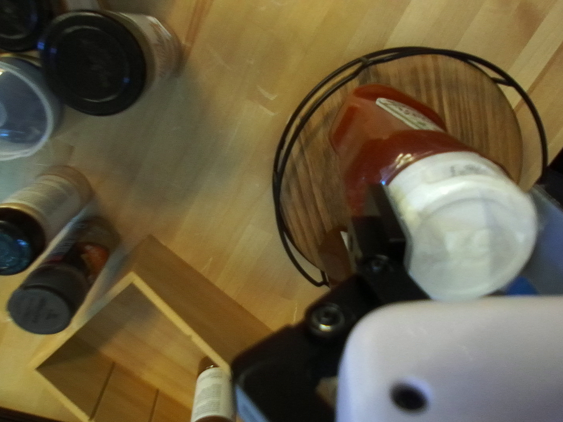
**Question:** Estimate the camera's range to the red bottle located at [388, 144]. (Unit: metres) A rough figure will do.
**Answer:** 0.18 metres

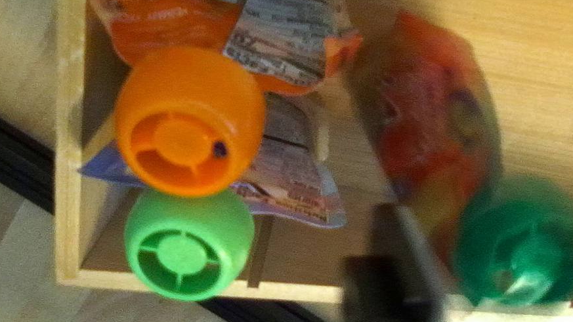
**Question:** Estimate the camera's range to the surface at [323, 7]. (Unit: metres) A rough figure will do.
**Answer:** 0.20 metres

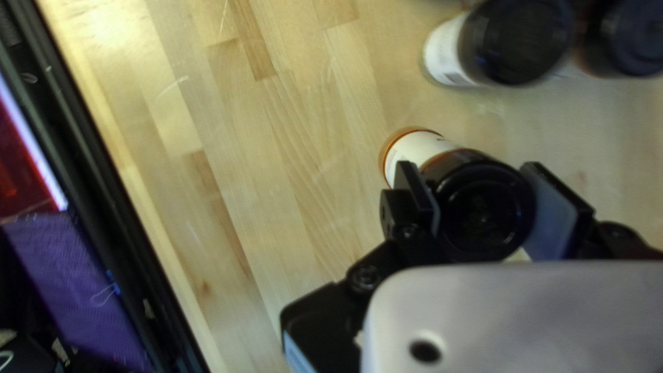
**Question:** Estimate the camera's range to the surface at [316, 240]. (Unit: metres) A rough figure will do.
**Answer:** 0.30 metres

